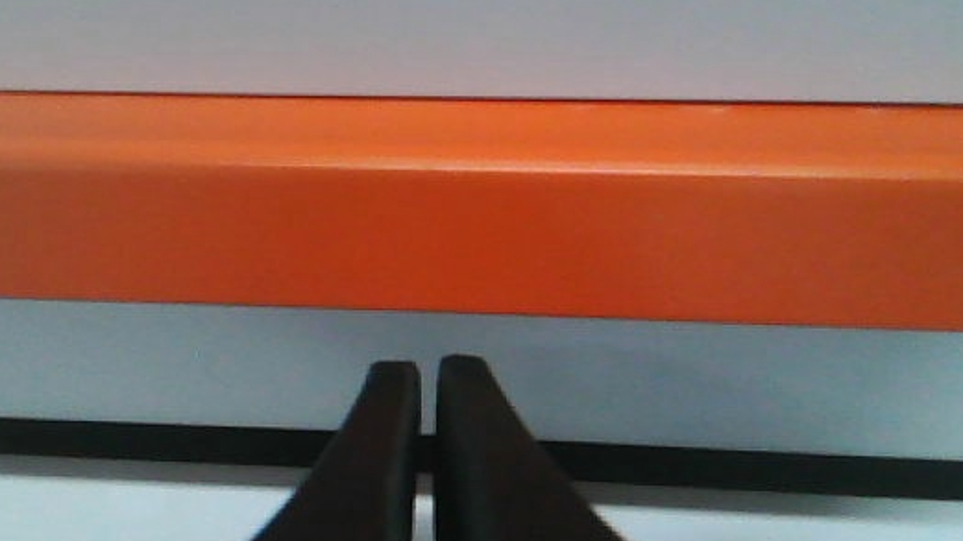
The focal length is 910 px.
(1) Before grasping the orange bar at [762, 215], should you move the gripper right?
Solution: yep
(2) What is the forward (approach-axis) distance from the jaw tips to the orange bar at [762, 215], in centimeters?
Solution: 1.0 cm along the approach axis.
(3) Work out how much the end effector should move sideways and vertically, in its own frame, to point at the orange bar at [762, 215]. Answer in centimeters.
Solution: It's 4.3 cm right and 2.6 cm up.
